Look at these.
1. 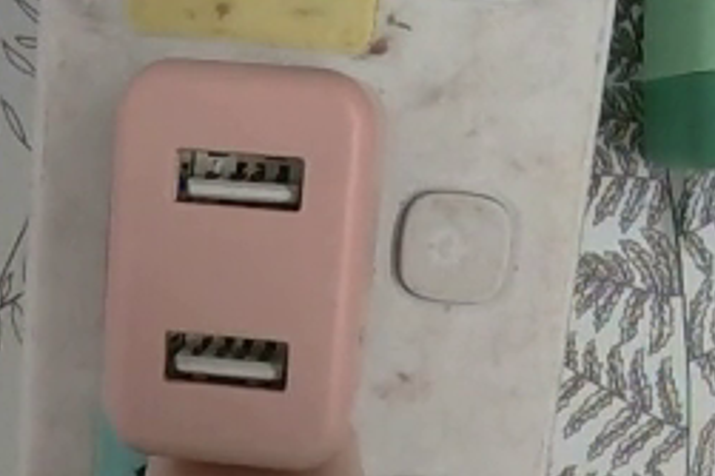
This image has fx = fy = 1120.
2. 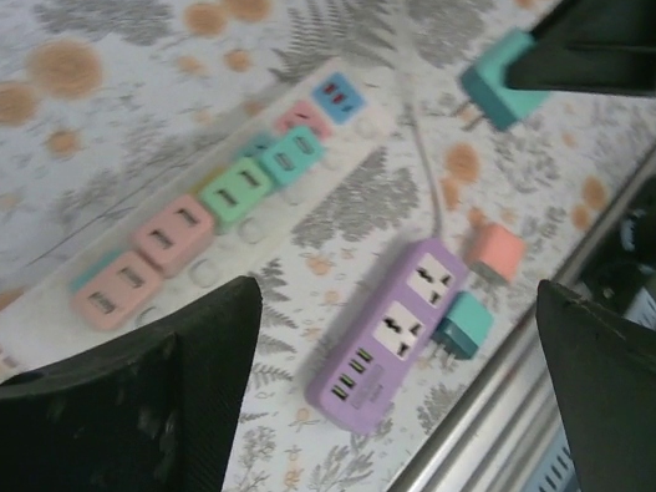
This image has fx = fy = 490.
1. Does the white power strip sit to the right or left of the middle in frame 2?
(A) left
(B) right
(A)
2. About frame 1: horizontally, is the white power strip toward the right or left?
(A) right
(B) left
(A)
